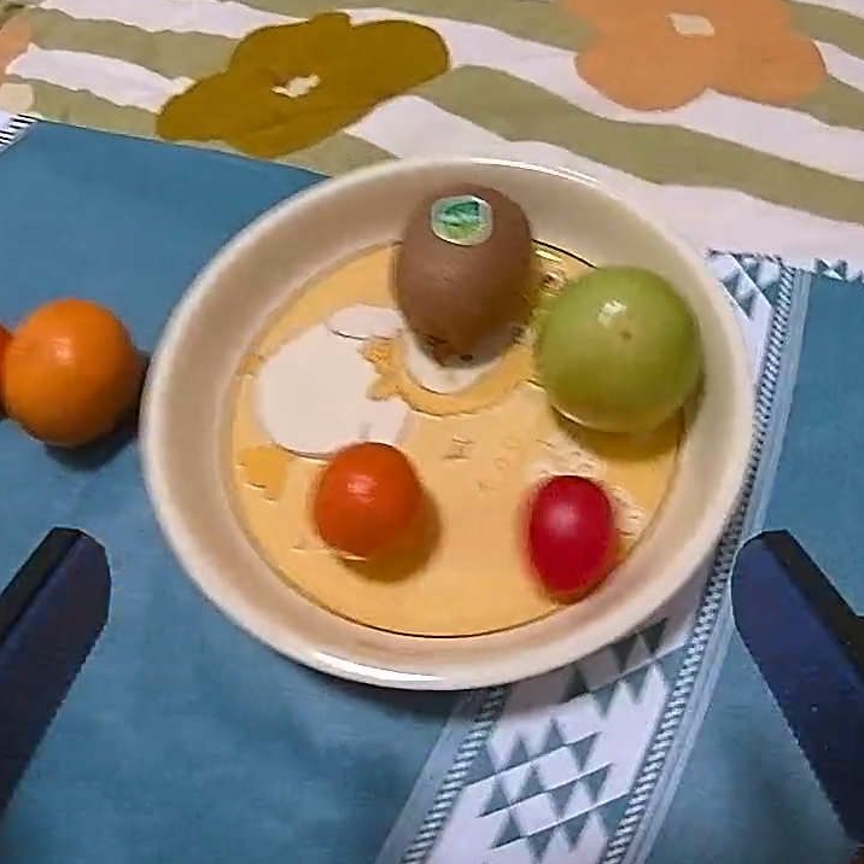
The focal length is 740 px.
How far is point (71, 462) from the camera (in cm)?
27.2
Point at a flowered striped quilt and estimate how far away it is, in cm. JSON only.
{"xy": [806, 74], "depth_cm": 62.4}
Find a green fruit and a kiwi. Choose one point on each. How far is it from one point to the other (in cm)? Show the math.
Green fruit: pixel (618, 346), depth ~ 21.2 cm
Kiwi: pixel (463, 264), depth ~ 25.1 cm
Gap across the image ~ 5.1 cm
Depth gap = 25.1 - 21.2 = 3.9 cm
Straight-line distance = sqrt(gap across the image**2 + depth gap**2) = sqrt(5.1**2 + 3.9**2) = 6.4 cm
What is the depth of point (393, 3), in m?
0.767
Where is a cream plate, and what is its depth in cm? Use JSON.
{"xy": [337, 221], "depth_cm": 29.5}
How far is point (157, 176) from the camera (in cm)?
37.4
